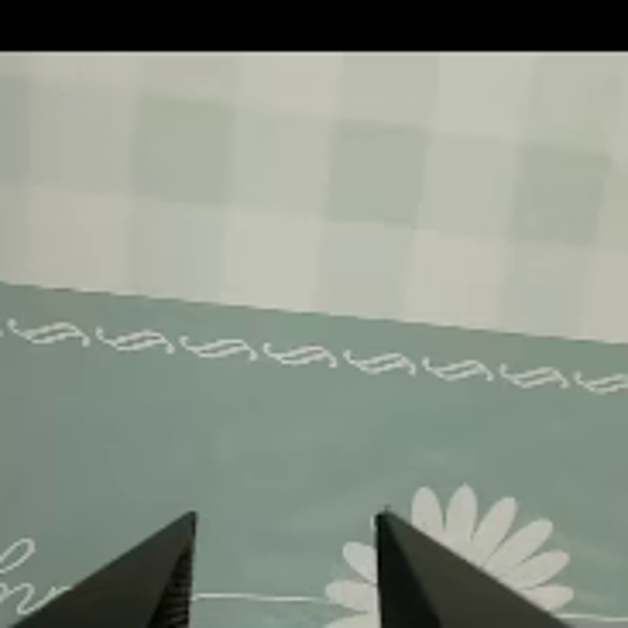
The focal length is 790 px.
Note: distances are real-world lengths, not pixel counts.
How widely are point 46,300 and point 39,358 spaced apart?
0.082 ft

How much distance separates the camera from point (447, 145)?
0.34 metres

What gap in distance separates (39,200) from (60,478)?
0.12m

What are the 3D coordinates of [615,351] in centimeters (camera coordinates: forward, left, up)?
(36.5, -13.7, -1.8)

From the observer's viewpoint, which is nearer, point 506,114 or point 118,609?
point 118,609

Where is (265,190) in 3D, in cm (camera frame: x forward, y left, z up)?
(33.3, 2.0, 5.1)

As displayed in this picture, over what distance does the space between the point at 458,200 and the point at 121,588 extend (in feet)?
0.81

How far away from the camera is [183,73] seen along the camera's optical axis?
0.32 meters

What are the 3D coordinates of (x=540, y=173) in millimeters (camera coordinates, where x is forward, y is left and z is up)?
(348, -97, 60)

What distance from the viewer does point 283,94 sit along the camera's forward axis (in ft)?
1.08

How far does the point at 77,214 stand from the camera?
1.061ft

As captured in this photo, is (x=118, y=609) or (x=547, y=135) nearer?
(x=118, y=609)

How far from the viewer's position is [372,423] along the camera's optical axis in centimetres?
35.3

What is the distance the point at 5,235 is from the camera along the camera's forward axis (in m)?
0.32

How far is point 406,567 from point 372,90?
0.737 ft

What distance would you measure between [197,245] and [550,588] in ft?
0.77

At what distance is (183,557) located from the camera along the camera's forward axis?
0.17 meters

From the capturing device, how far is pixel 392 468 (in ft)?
1.17

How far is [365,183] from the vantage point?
33.8cm

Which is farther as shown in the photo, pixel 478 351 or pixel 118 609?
pixel 478 351

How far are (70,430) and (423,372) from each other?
0.16 m
